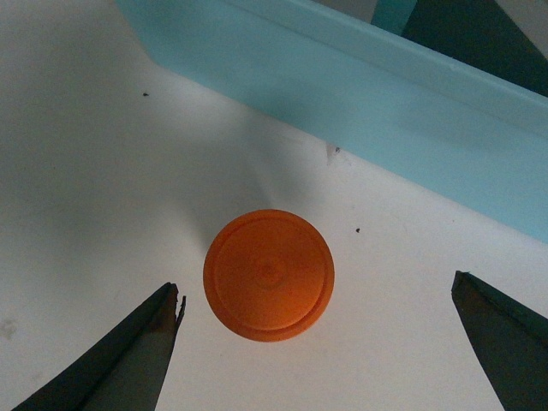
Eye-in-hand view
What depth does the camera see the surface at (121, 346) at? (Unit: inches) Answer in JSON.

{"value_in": 2.9}

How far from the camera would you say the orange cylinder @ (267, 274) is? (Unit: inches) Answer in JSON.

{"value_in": 4.6}

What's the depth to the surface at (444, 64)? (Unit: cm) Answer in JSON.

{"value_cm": 11.8}

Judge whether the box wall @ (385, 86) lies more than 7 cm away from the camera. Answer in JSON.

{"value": true}

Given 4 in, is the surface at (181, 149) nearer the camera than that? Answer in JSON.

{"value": false}

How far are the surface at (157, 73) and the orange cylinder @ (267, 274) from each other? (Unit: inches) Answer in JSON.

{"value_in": 7.1}

